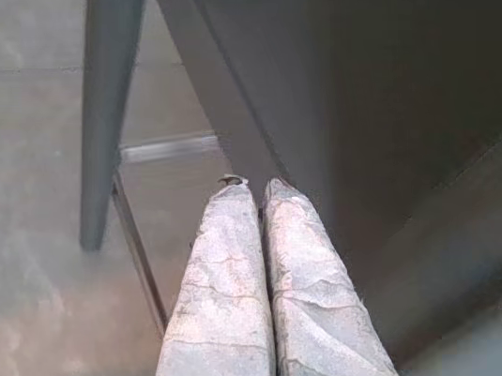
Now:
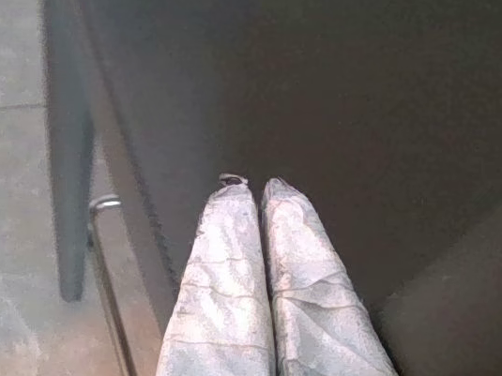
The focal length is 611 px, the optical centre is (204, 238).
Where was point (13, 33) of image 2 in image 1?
out of view
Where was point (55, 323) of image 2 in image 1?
[78, 281]
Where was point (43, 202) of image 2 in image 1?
[65, 164]
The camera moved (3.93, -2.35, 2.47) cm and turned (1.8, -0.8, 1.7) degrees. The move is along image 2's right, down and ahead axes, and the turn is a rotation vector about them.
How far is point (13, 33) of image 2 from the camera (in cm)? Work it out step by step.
Match in image 1: out of view, so can't triangulate
Depth by eye ≈ 111.6 cm
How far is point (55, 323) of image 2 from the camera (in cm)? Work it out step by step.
Match in image 1: (78, 281)
Lens distortion: small
With the camera's turn undone = (78, 281) rotated by (-1.8, 0.8, -1.7) degrees = (88, 304)
Parallax in x = 88 - 55 = 33 px
Pixels from centre = 88 - 204 = -116 px
Depth = (focal length × move right - pixels from centre × move ahead) / parallax = (611 × 3.93 - (-116) × 2.47) / 33 = (2401.23 - (-286.52)) / 33 = 2687.75 / 33 = 81.4 cm
